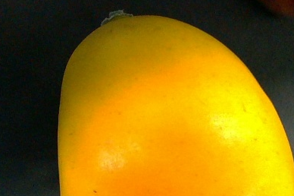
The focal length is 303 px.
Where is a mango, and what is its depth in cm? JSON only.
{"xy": [177, 169], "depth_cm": 6.4}
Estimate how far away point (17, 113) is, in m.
0.166
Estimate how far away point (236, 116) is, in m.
0.067
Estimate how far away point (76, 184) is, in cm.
6.7
